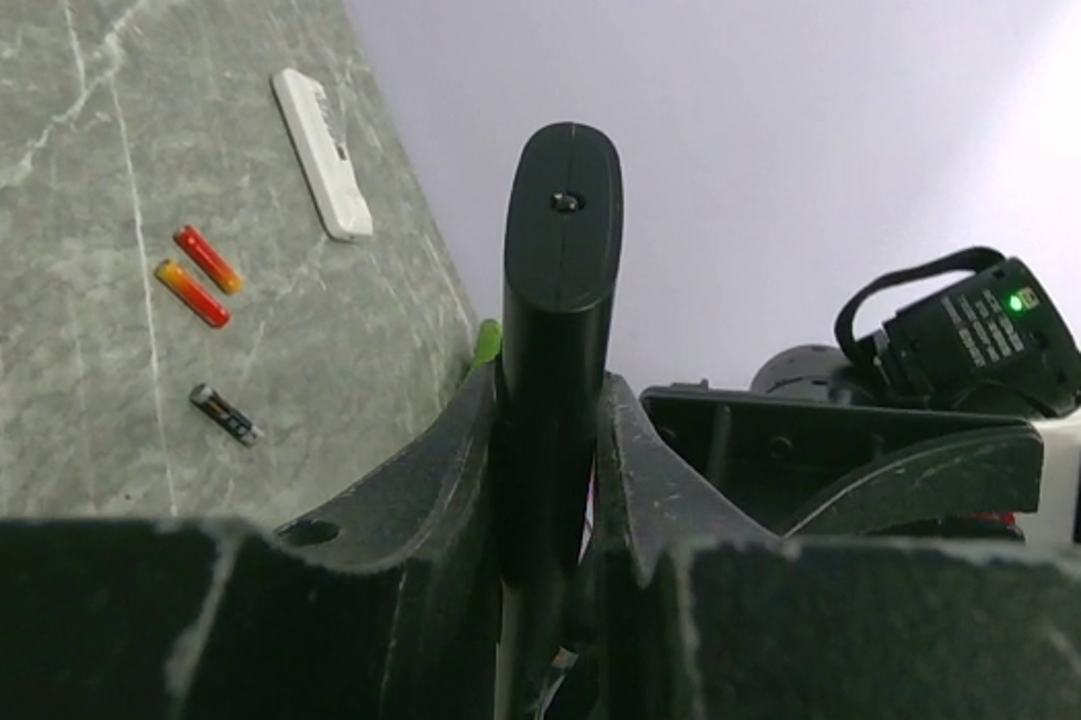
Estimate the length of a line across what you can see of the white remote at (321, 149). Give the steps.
True span ≈ 13.3 cm
Endpoints: (292, 69), (353, 237)
Apparent span = √((353 - 292)² + (237 - 69)²) = 179 px
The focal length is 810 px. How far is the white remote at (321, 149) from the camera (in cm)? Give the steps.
Depth = focal length · true span / apparent span = 810 · 13.3 / 179 = 60.2 cm
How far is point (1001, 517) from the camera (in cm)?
20.4
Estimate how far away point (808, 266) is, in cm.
78.4
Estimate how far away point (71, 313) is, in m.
0.337
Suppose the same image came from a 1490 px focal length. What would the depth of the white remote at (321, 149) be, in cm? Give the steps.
Depth = focal length · true span / apparent span = 1490 · 13.3 / 179 = 110.7 cm
